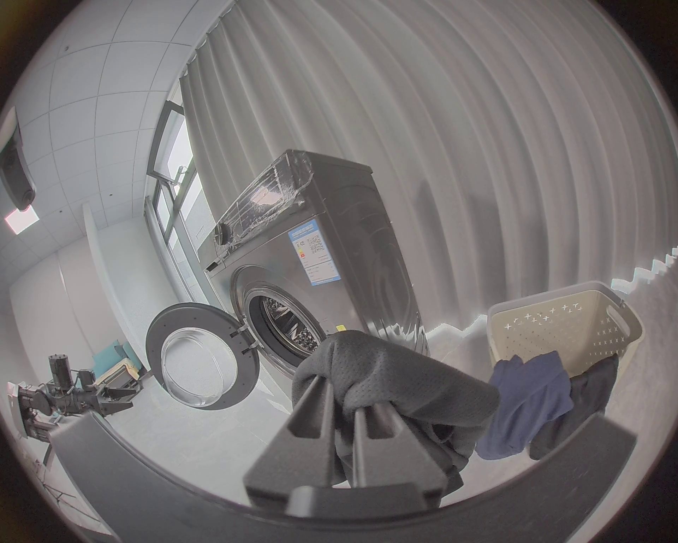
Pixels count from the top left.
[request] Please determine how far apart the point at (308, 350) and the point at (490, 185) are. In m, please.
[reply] 0.900
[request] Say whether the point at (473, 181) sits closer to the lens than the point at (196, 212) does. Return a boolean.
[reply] True
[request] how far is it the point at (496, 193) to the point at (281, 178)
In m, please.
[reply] 0.704
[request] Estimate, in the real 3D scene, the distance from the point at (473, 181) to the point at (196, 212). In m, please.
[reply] 2.769
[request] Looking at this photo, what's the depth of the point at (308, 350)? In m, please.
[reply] 0.637
